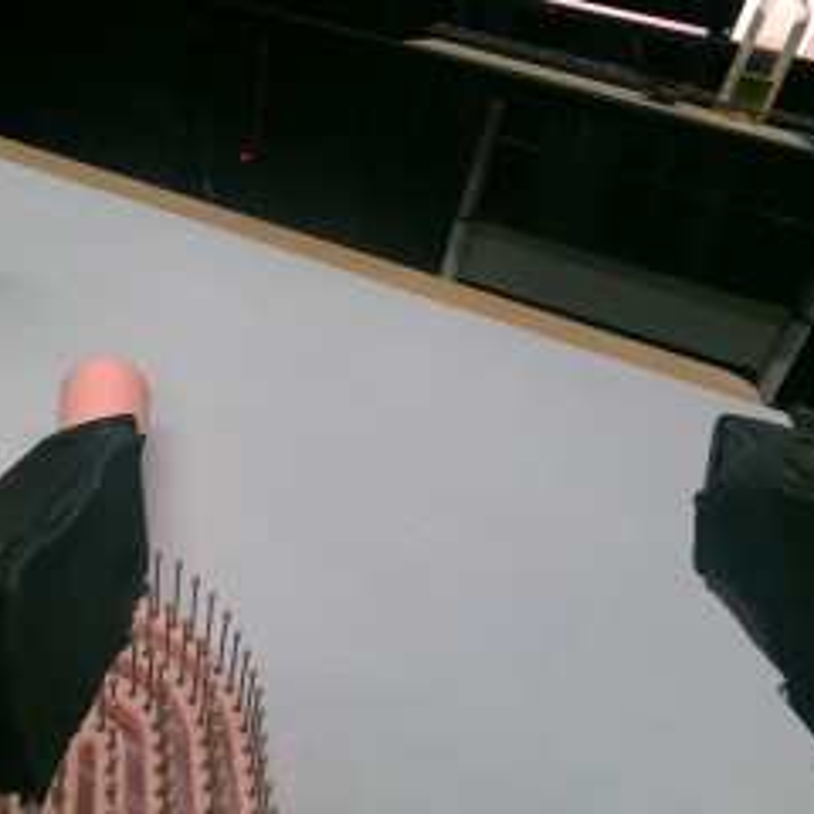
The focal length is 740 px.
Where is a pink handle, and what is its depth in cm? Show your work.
Location: (106, 384)
Edges: (63, 392), (147, 396)
Span in the image = sqrt((147 - 63)^2 + (396 - 392)^2) = 84 px
True span: about 2.7 cm
Distance from the camera = focal length * true span / span in the image = 740 * 2.7 / 84 = 23.8 cm
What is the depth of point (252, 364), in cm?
33.2
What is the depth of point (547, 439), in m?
0.330
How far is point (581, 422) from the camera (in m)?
0.351
